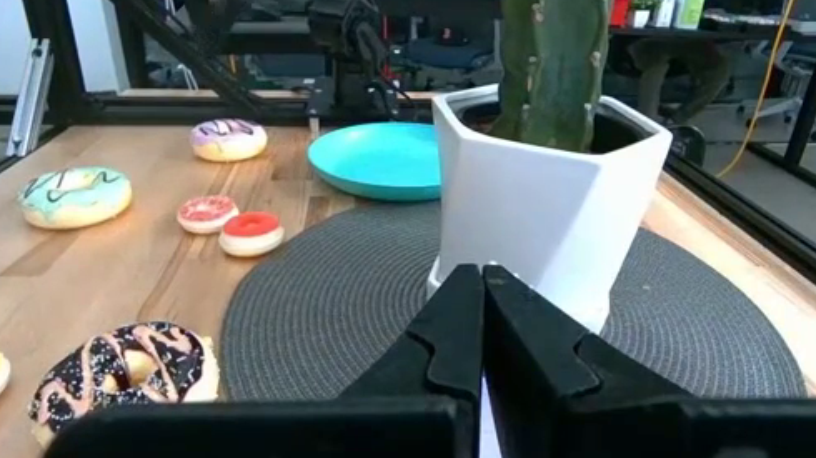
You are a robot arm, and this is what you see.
**Question:** Which side of the image, left or right, is farther from the white pot at pixel 545,207?
**Answer:** left

**Question:** Is it false that the brown donut sits left of the photo's centre?
**Answer:** no

